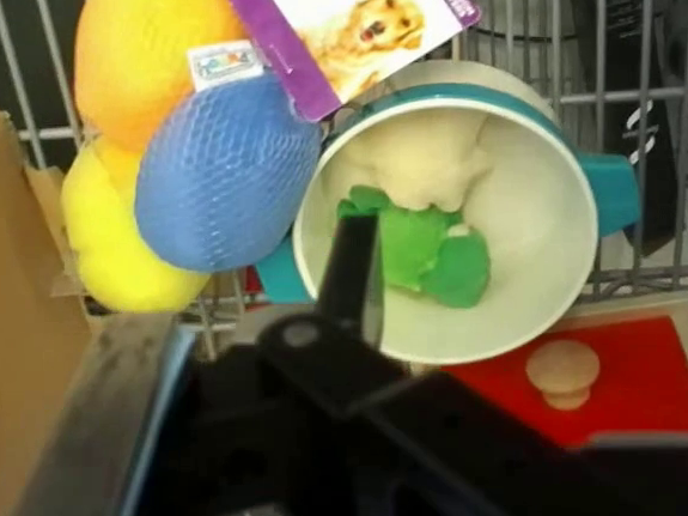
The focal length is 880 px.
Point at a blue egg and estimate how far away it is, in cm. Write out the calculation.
Location: (229, 164)
Endpoints: (184, 267), (267, 74)
Size in pixels = √((267 − 184)² + (267 − 74)²) = 210 px
True size ≈ 7.8 cm
Distance from the camera = focal length × true size / size in pixels = 880 × 7.8 / 210 = 32.7 cm
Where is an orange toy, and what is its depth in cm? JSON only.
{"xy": [159, 11], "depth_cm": 31.6}
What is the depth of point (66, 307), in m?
0.43
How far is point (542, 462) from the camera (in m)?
0.08
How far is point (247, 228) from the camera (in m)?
0.32
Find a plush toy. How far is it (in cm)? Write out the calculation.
Location: (127, 278)
Endpoints: (64, 186), (171, 310)
Size in pixels = √((171 − 64)² + (310 − 186)²) = 164 px
True size ≈ 6.8 cm
Distance from the camera = focal length × true size / size in pixels = 880 × 6.8 / 164 = 36.5 cm
